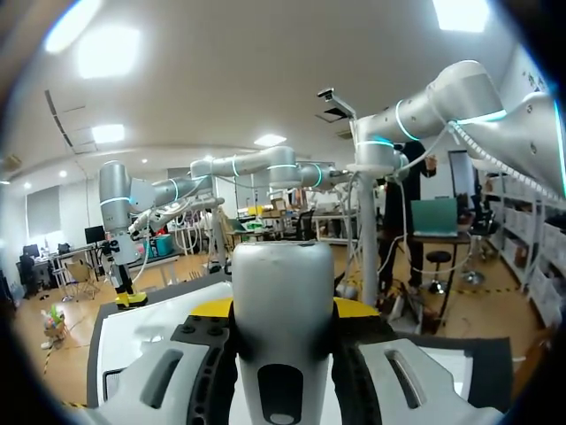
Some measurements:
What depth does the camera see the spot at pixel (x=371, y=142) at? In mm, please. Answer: 462
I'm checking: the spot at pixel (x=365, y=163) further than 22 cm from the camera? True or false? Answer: True.
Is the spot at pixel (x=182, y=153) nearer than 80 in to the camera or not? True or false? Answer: False.
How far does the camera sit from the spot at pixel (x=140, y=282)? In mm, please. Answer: 2372
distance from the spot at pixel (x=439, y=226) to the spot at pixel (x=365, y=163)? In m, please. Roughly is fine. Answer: 0.96
